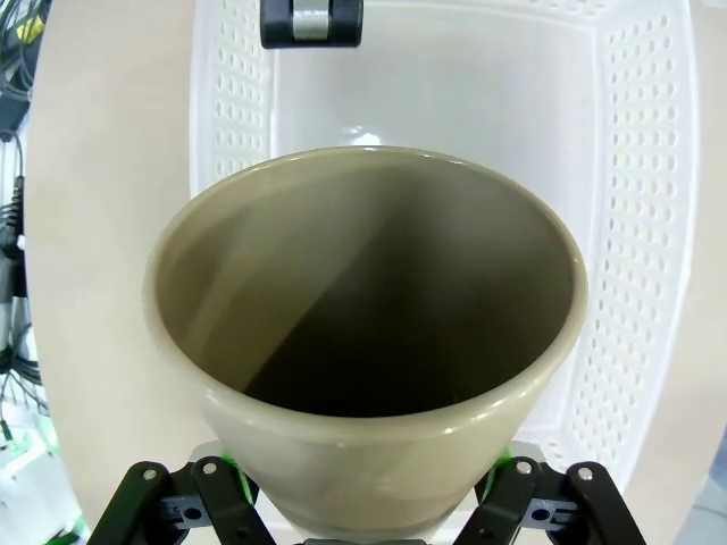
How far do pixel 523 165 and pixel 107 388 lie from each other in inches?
12.57

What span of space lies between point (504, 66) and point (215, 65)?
0.162 m

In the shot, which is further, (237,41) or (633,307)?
(633,307)

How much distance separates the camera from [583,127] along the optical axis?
0.697 ft

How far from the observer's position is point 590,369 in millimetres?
227

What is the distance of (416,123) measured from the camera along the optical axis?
8.56 inches

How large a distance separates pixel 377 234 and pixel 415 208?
0.014m

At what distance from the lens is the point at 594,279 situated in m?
0.228

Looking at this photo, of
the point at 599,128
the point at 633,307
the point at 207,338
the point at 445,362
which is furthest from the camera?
the point at 599,128

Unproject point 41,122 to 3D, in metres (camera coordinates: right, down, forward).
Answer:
(-0.241, -0.123, 0.221)

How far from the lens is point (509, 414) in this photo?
0.197 feet

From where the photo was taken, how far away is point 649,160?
6.51 inches

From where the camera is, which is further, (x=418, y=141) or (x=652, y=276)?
(x=418, y=141)

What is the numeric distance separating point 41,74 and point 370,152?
0.299 metres

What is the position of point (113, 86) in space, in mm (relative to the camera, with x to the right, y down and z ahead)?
(-168, -134, 216)

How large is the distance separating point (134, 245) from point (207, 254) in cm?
17.9

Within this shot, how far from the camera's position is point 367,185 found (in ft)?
0.366

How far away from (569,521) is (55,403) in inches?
14.19

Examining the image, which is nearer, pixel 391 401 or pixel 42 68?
pixel 391 401

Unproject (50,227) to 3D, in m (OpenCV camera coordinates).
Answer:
(-0.228, -0.043, 0.236)

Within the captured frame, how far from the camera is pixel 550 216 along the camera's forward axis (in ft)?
0.282

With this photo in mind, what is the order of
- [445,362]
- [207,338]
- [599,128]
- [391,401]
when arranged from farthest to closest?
[599,128] > [391,401] > [445,362] > [207,338]

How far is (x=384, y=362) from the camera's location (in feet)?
0.490
